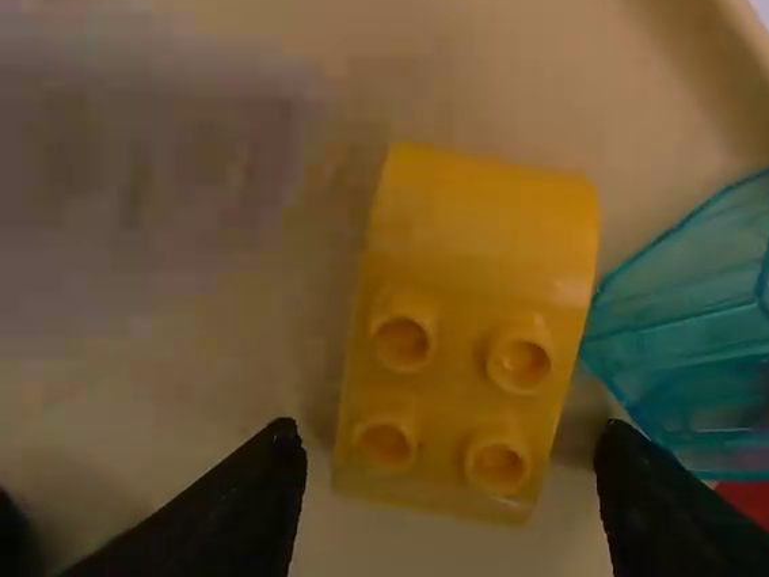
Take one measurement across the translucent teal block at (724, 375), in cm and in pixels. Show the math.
Physical span ≈ 4.7 cm
Endpoints: (724, 188), (724, 481)
Apparent span = 481 − 188 = 293 px
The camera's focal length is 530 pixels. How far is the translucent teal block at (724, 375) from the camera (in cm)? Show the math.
Depth = focal length × physical span ÷ apparent span = 530 × 4.7 ÷ 293 = 8.5 cm
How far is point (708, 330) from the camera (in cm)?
8.1
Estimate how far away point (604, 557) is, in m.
0.106
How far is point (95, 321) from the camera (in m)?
0.098
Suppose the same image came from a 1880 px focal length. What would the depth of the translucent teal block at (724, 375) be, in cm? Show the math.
Depth = focal length × physical span ÷ apparent span = 1880 × 4.7 ÷ 293 = 30.2 cm
